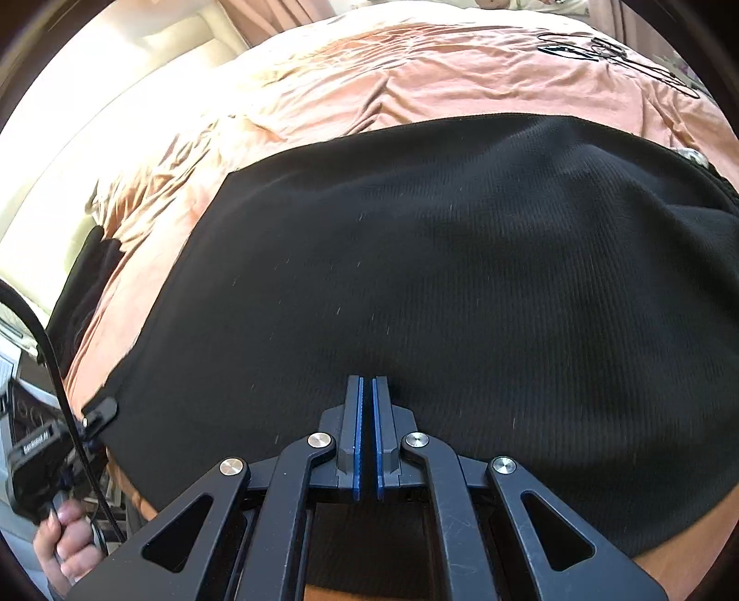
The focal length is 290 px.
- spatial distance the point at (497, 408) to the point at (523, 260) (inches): 2.7
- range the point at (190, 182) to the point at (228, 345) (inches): 16.4
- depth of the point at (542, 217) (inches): 4.8
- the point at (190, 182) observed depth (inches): 16.2
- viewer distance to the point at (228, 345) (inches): 6.6
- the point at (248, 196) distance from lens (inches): 8.5
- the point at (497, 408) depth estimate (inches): 4.2
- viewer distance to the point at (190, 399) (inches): 6.5
